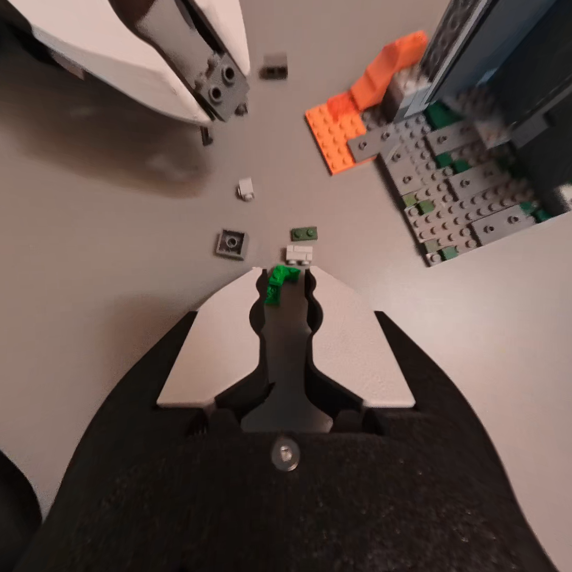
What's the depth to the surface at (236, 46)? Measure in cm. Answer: The camera is separated from the surface at (236, 46) by 8.6 centimetres.
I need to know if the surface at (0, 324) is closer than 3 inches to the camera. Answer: No
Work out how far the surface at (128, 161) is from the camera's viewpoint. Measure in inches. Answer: Looking through the camera, the surface at (128, 161) is about 6.5 inches away.
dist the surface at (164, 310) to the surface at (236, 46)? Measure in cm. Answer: The distance of the surface at (164, 310) from the surface at (236, 46) is about 13.6 centimetres.
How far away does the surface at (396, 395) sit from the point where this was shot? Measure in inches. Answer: Relative to the camera, the surface at (396, 395) sits at a depth of 2.5 inches.
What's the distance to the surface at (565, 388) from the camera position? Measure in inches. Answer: The surface at (565, 388) sits 5.6 inches from the camera.
